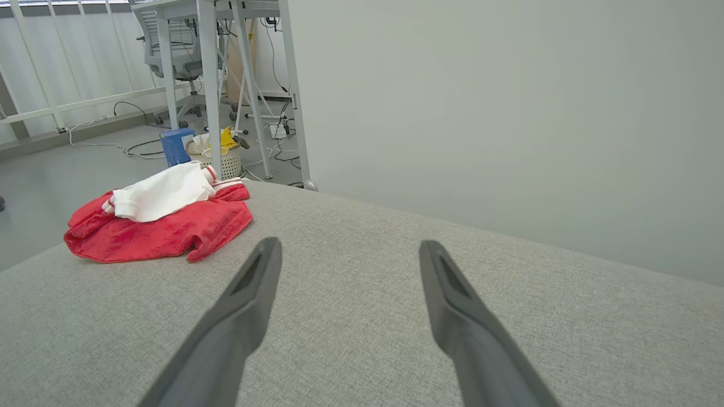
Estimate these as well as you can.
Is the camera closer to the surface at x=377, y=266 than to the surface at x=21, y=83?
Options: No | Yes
Yes
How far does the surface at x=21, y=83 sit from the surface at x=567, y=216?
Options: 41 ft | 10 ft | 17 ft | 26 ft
10 ft
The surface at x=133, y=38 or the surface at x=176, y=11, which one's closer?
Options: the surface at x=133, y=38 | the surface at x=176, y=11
the surface at x=176, y=11
